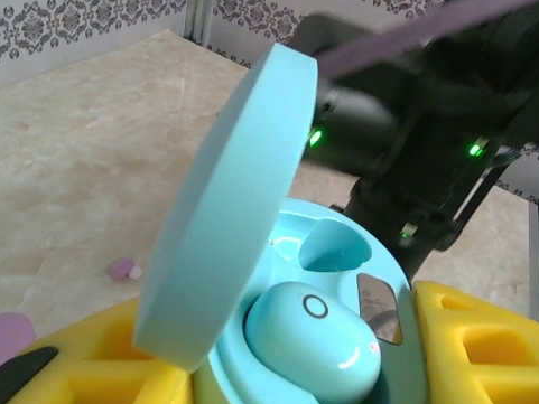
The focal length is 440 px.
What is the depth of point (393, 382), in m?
0.067
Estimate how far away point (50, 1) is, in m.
0.581
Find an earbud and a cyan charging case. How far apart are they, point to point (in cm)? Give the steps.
Earbud: pixel (313, 341), depth ~ 6.6 cm
Cyan charging case: pixel (235, 238), depth ~ 5.4 cm
Offset in the image plane ~ 2.0 cm
Depth offset = 6.6 - 5.4 = 1.2 cm
Distance = sqrt(offset in the image plane**2 + depth offset**2) = sqrt(2.0**2 + 1.2**2) = 2.3 cm
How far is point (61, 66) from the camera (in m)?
0.641
